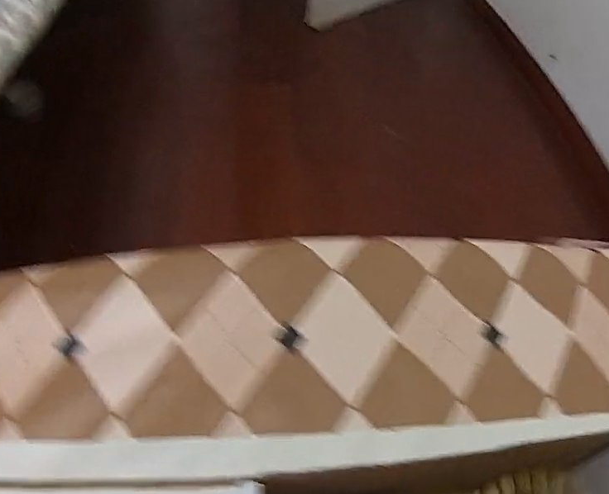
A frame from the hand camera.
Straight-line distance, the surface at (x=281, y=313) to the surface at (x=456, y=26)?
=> 1.721m
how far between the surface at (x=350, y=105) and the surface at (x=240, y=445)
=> 1.094m
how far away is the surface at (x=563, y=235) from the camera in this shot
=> 1.055m
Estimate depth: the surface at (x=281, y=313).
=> 0.282m
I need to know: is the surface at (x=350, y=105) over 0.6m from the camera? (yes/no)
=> Yes
